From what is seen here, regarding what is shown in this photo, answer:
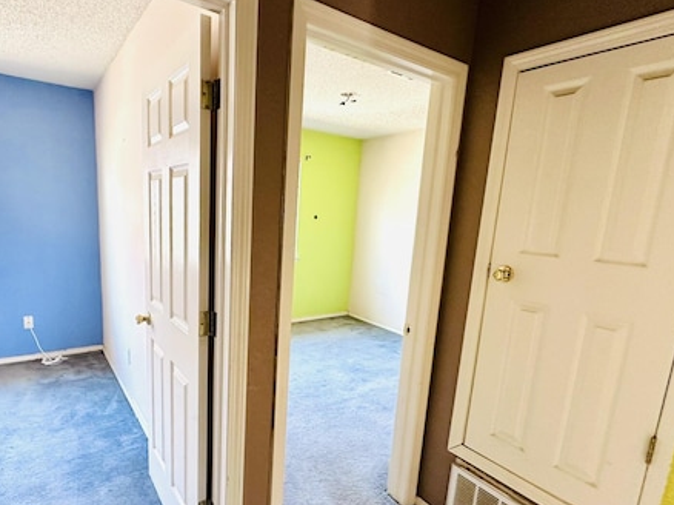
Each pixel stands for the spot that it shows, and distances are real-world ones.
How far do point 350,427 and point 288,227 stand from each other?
1.89 meters

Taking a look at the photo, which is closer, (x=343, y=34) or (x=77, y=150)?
(x=343, y=34)

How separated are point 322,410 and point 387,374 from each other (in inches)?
37.1

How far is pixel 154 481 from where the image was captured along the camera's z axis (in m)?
1.74

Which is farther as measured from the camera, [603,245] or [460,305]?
[460,305]

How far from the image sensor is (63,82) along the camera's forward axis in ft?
9.89

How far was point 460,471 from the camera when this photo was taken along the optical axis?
1.71 meters

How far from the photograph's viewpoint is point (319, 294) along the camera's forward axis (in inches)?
206

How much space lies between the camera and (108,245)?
3.04 metres

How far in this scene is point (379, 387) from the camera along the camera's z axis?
325 cm

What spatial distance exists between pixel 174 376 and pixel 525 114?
1.72 meters

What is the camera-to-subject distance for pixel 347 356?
3.89 m

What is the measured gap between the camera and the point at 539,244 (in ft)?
5.04

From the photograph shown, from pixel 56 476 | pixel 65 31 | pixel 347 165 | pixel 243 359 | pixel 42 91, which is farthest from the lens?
pixel 347 165

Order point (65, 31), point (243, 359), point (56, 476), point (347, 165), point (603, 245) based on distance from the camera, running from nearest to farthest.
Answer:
point (243, 359) → point (603, 245) → point (56, 476) → point (65, 31) → point (347, 165)

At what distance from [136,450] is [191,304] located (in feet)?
4.75

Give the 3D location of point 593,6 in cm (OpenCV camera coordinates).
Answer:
(82, -79, 145)

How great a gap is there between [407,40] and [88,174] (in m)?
3.08

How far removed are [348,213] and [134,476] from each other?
4161 millimetres

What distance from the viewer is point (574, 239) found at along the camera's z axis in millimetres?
1461

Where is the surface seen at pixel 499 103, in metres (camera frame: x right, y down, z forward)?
(0.63, -0.58, 1.67)

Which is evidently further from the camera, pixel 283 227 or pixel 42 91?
pixel 42 91

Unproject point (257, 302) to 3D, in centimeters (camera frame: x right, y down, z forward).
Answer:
(-27, 17, 121)
